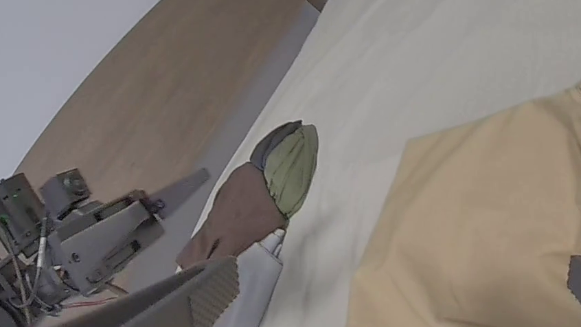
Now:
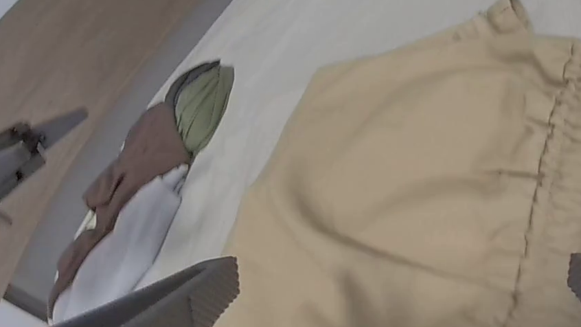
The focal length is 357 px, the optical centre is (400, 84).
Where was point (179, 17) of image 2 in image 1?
[250, 73]
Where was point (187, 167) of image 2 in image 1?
[283, 232]
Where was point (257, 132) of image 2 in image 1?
[355, 198]
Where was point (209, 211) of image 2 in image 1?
[316, 277]
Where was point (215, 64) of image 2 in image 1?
[298, 125]
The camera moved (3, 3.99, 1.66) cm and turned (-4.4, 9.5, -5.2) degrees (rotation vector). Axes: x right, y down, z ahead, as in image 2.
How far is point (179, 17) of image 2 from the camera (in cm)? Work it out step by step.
Match in image 1: (250, 73)
Lens distortion: too large to triangulate
Estimated depth ≈ 102.1 cm
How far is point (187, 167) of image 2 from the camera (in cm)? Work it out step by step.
Match in image 1: (283, 232)
Lens distortion: too large to triangulate
Estimated depth ≈ 43.7 cm
